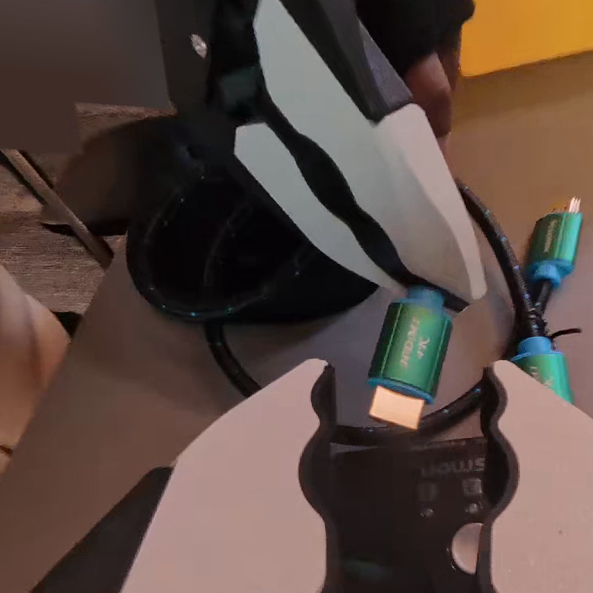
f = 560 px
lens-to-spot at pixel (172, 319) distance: 26 centimetres.
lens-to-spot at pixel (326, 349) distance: 23 centimetres.
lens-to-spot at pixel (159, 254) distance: 26 centimetres.
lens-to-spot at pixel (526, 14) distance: 28 centimetres.
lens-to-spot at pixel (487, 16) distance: 28 centimetres.
